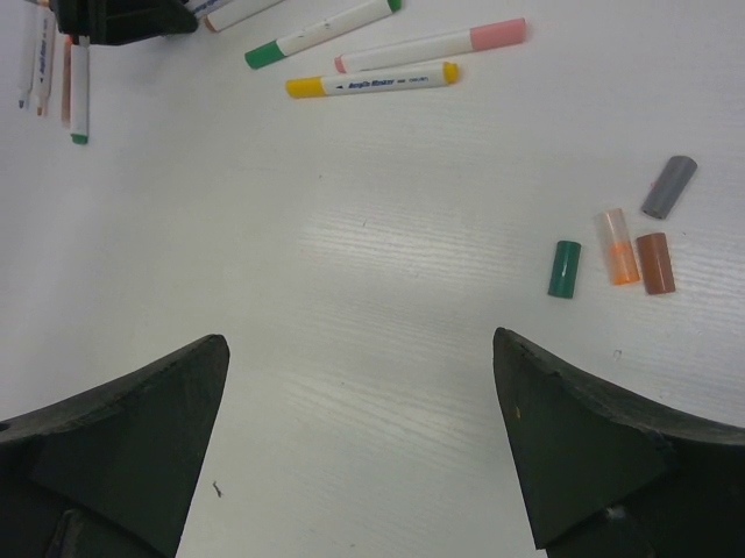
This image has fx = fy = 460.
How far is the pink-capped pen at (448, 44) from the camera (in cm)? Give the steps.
Physical span ≈ 12.2 cm
Edge pixels: (335, 67), (527, 29)
Span in pixels = √((527 − 335)² + (67 − 29)²) = 196 px
Depth = focal length × physical span / span in pixels = 460 × 12.2 / 196 = 28.6 cm
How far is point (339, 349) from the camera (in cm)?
30.2
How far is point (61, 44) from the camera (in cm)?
44.6
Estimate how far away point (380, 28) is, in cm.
30.1
